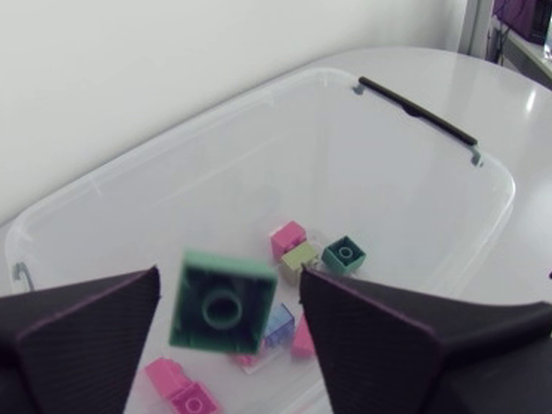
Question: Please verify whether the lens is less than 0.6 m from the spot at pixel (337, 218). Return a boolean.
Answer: true

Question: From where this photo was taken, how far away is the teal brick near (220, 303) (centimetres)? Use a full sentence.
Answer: The teal brick near (220, 303) appears at a camera distance of 10.1 cm.

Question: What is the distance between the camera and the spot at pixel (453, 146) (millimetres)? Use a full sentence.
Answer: In this image, the depth of the spot at pixel (453, 146) is roughly 212 mm.

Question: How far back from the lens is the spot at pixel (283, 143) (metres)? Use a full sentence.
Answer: In this image, the depth of the spot at pixel (283, 143) is roughly 0.279 m.

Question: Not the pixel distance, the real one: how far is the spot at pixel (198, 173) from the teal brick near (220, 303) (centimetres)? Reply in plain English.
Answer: Straight-line distance, the spot at pixel (198, 173) to the teal brick near (220, 303): 15.2 cm.

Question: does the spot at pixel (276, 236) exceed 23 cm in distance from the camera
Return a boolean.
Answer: true

